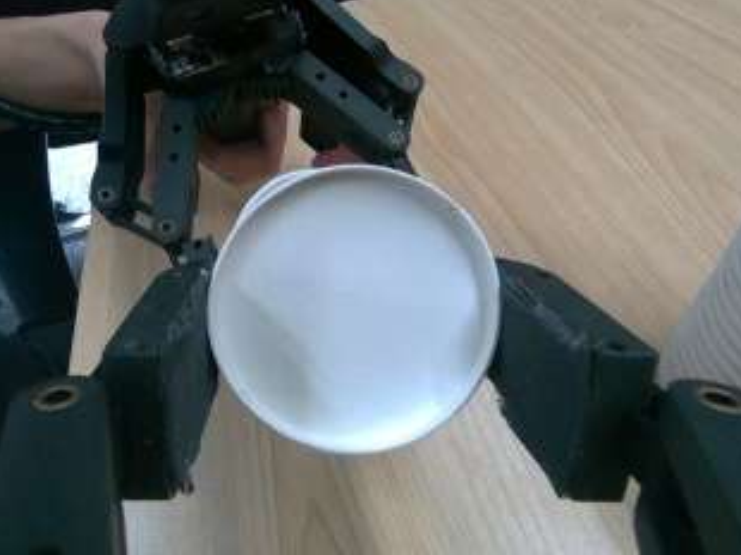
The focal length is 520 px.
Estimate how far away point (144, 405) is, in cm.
7.0
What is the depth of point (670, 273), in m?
0.227
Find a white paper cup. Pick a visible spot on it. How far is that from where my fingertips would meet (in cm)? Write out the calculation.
Where the fingertips would meet: pixel (346, 297), depth ≈ 11.2 cm
White paper cup: pixel (352, 297), depth ≈ 9.3 cm
Forward = object depth - fingertip depth = 9.3 - 11.2 = -1.9 cm
Right of the fingertips ≈ 0.0 cm
Down from the fingertips ≈ -0.1 cm
Distance = sqrt(forward^2 + right^2 + down^2) = sqrt((-1.9)^2 + 0.0^2 + (-0.1)^2) = 1.9 cm
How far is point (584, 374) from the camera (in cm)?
7.0
